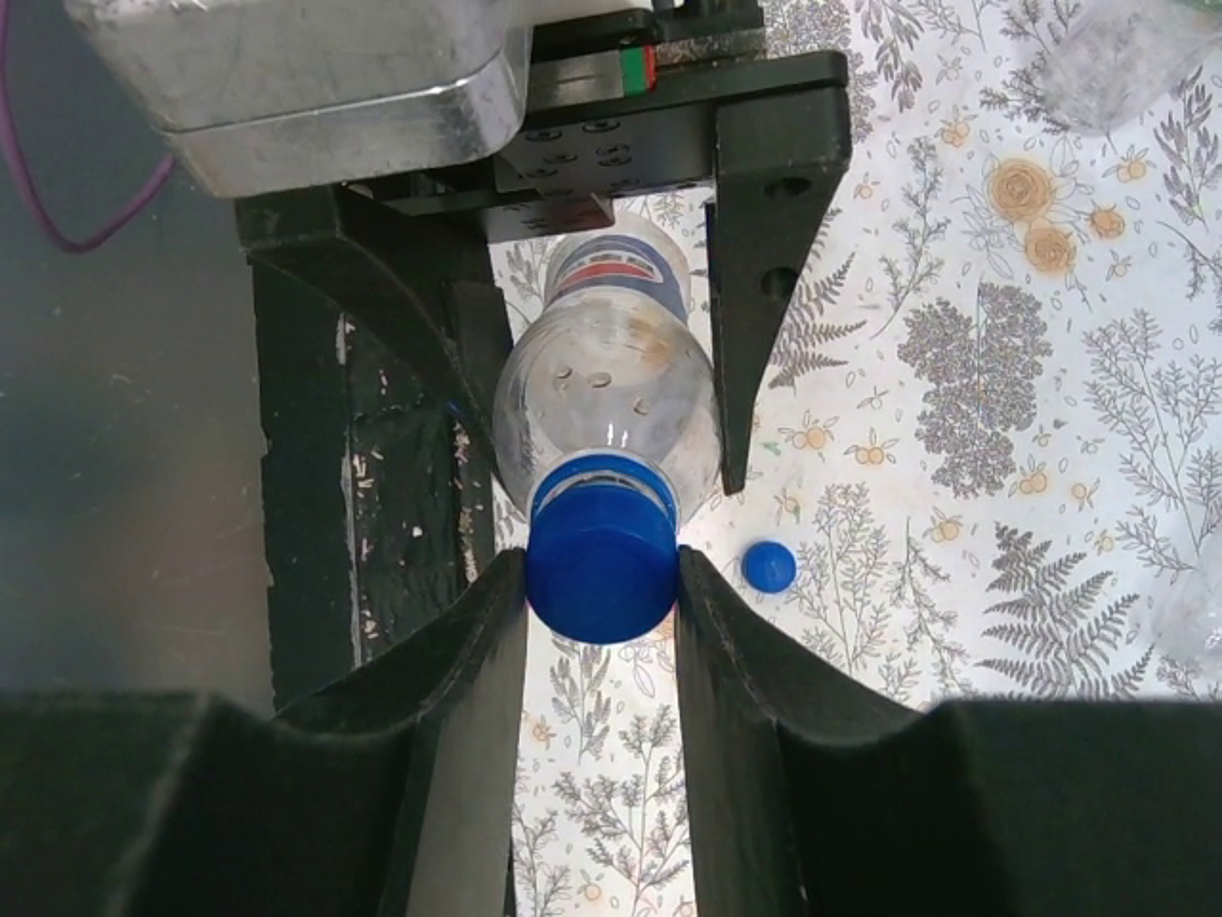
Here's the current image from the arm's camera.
[request] Suppose you tipped the photo onto its side so its top edge faced right. Which of the blue cap @ (x=770, y=568) or the bottle @ (x=604, y=425) would sit nearer the left edge?
[reply] The blue cap.
[request] Cutting a taut straight cable from the camera to each object, which object, the blue cap @ (x=770, y=568) or the bottle @ (x=604, y=425), gets the shorter cable?
[reply] The bottle.
[request] Would a line sliding down from the top of the photo reach the bottle @ (x=604, y=425) before the blue cap @ (x=770, y=568)?
[reply] Yes.
